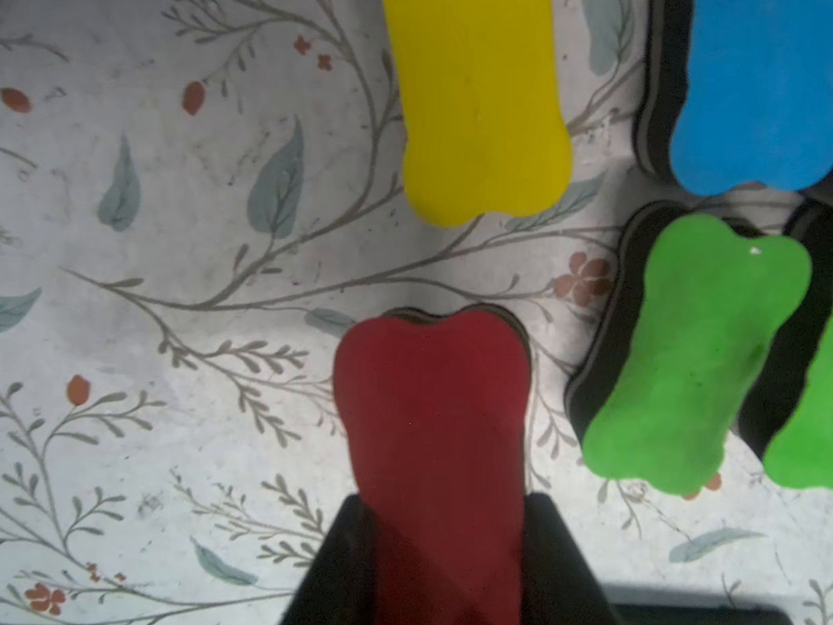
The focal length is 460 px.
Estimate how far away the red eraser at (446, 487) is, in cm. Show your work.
Real size ≈ 2.8 cm
Opposite edges: (359, 487), (523, 487)
Apparent size = 523 - 359 = 164 px
Distance = focal length × real size / apparent size = 460 × 2.8 / 164 = 7.9 cm
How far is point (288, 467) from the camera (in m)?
0.153
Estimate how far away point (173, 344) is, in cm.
14.1
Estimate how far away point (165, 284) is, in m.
0.136
